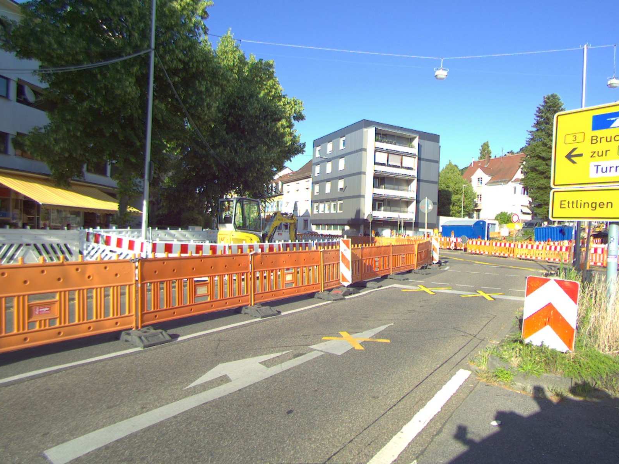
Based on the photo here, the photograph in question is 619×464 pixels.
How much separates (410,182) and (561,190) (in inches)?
1754

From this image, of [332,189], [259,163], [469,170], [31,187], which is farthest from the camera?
[469,170]

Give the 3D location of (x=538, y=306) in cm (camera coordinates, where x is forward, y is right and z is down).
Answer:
(432, 263, 82)

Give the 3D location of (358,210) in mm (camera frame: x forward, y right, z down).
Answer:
(46989, 6038, -2531)

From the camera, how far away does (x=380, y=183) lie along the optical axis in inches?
1910

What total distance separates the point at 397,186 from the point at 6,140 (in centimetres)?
4023

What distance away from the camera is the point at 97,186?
25.3 meters

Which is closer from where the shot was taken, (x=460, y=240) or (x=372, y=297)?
(x=372, y=297)

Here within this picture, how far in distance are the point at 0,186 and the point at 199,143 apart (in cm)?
1052

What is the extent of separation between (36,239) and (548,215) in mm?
10991

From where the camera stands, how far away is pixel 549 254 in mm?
21936

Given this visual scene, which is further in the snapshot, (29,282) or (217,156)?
(217,156)

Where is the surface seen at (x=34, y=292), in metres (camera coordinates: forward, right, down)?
(4.45, -3.18, 0.67)

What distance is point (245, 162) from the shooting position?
56.4 ft

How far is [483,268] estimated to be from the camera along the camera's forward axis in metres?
14.7

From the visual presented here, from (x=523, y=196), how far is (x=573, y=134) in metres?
68.2

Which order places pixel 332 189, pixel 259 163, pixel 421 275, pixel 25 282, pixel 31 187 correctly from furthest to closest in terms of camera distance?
pixel 332 189 → pixel 31 187 → pixel 259 163 → pixel 421 275 → pixel 25 282

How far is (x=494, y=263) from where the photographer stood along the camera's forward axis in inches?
669

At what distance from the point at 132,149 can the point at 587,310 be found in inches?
513

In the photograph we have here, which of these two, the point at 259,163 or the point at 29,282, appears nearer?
the point at 29,282

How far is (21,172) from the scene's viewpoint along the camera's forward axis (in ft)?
64.0

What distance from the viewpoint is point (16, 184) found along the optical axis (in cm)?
1745

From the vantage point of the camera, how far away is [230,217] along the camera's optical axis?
11.9 m
